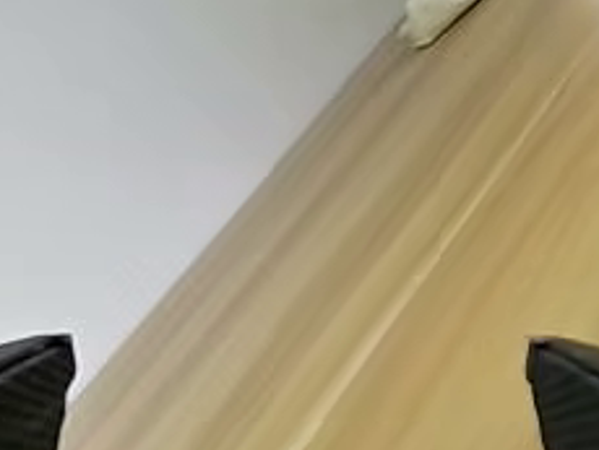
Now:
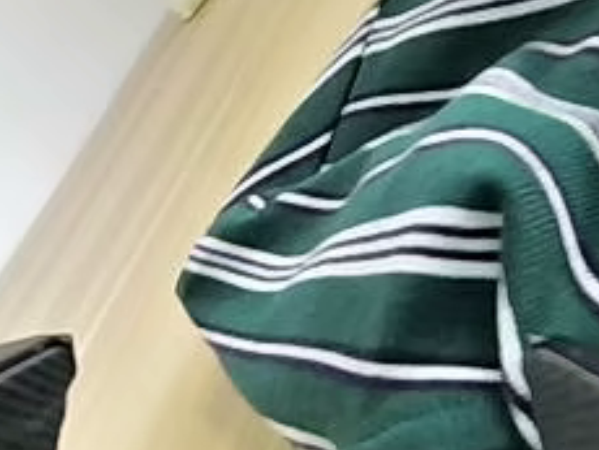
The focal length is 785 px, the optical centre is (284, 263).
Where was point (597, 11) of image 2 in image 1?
out of view
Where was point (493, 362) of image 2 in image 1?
out of view
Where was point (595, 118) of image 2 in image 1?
out of view
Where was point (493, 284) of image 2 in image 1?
out of view
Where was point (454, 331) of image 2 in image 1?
out of view
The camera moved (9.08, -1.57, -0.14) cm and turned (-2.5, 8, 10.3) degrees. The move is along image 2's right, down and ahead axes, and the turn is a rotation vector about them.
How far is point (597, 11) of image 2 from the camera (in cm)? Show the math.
In image 1: out of view, so can't triangulate
Depth ≈ 13.8 cm
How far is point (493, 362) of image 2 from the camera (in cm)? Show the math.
In image 1: out of view, so can't triangulate
Depth ≈ 11.7 cm
